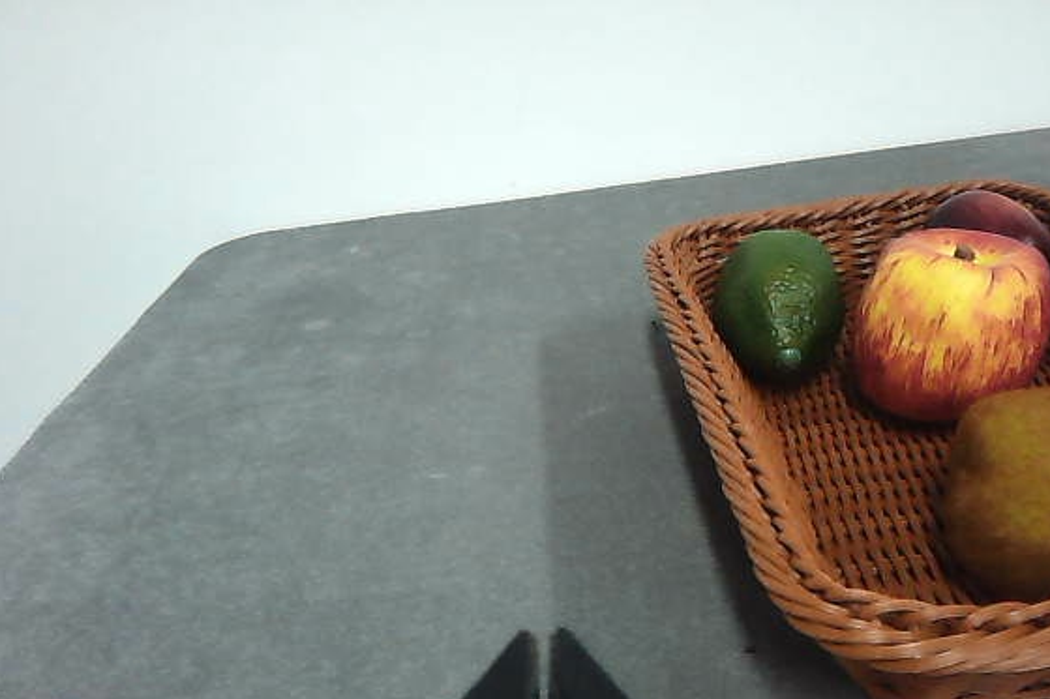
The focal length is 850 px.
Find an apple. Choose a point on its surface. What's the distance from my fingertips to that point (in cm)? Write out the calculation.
Where the fingertips would meet: pixel (552, 655), depth ≈ 12.3 cm
Apple: pixel (953, 317), depth ≈ 30.3 cm
Ahead = object depth − fingertip depth = 30.3 − 12.3 = 18.0 cm
Right of the fingertips ≈ 14.4 cm
Down from the fingertips ≈ -7.7 cm
Distance = √(ahead² + right² + down²) = √(18.0² + 14.4² + (-7.7)²) = 24.3 cm
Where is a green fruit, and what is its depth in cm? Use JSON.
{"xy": [779, 304], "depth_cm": 35.5}
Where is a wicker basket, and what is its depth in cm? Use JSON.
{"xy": [833, 482], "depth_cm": 31.9}
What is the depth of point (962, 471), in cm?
26.5
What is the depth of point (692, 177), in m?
0.697
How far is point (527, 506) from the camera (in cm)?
34.8
